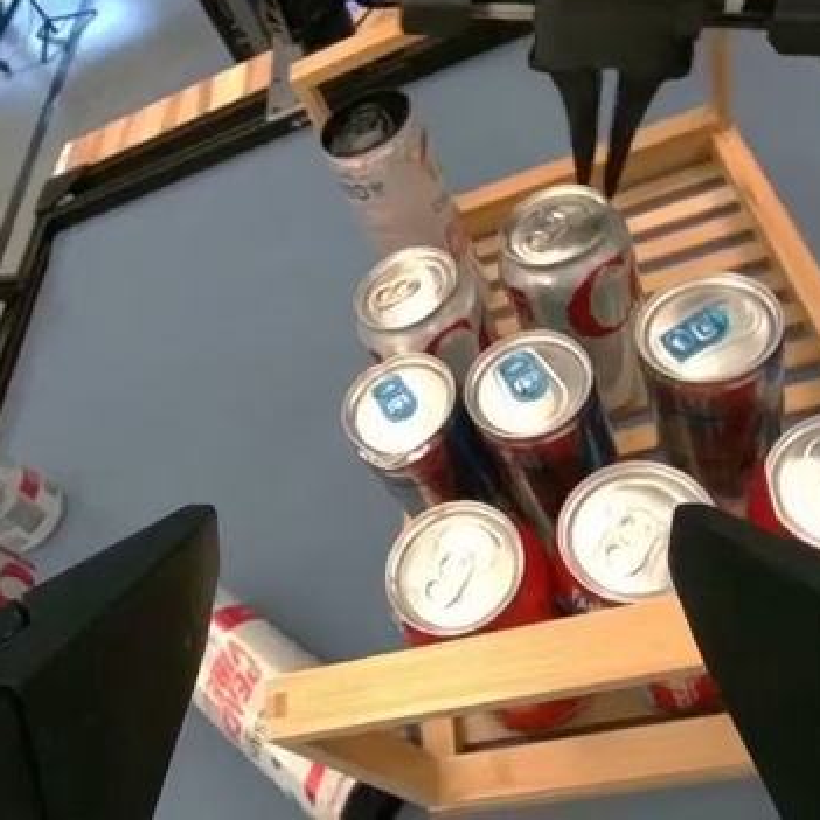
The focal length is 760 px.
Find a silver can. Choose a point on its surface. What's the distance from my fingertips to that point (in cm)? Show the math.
Where the fingertips would meet: pixel (443, 539), depth ≈ 11.0 cm
Silver can: pixel (711, 328), depth ≈ 28.6 cm
Ahead = object depth − fingertip depth = 28.6 − 11.0 = 17.6 cm
Right of the fingertips ≈ 11.8 cm
Down from the fingertips ≈ -4.9 cm
Total distance = √(ahead² + right² + down²) = √(17.6² + 11.8² + (-4.9)²) = 21.7 cm
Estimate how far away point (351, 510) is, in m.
0.476
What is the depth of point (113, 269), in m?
0.761
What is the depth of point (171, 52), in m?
3.224
